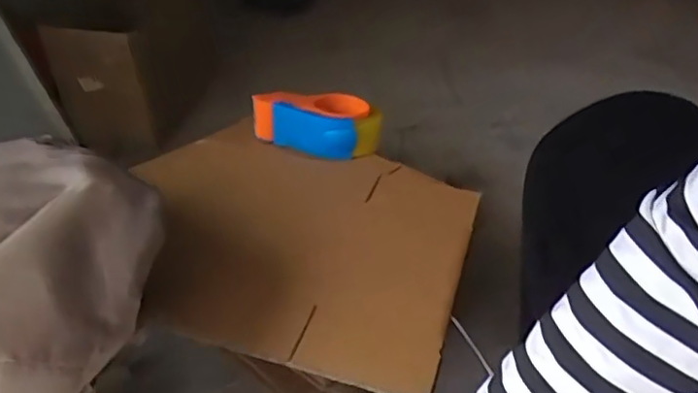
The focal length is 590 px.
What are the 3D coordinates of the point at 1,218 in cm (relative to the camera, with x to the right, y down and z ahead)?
(-25.7, 1.7, 43.8)

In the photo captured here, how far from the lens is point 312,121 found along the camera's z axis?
75.9 centimetres

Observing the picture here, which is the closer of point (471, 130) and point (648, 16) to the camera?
point (471, 130)

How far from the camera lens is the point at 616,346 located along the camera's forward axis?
11.30 inches

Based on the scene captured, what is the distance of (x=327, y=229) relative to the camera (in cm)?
67.2

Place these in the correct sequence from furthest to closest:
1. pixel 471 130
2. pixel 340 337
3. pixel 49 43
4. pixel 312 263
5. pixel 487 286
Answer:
pixel 471 130, pixel 49 43, pixel 487 286, pixel 312 263, pixel 340 337

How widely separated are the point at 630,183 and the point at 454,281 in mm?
241

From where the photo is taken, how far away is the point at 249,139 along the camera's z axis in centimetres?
80.9

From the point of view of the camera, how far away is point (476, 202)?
27.26 inches

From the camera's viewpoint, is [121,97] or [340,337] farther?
[121,97]

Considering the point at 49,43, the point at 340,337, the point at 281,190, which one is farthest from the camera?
the point at 49,43

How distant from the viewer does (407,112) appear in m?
1.208

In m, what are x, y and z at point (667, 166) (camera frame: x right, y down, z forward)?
(0.219, -0.021, 0.408)

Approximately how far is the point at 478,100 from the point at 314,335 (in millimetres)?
895

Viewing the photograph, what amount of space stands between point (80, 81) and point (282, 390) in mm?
745

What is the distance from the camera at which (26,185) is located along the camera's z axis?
1.551ft

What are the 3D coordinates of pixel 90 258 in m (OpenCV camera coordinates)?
(-0.184, 0.044, 0.422)

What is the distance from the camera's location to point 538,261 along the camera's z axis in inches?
17.45

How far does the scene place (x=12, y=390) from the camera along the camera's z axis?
0.355 metres

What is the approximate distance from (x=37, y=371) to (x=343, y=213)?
1.259 feet

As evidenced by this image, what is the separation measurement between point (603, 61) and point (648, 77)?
141 millimetres

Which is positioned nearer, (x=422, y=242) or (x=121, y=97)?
(x=422, y=242)

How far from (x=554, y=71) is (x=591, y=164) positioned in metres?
1.134
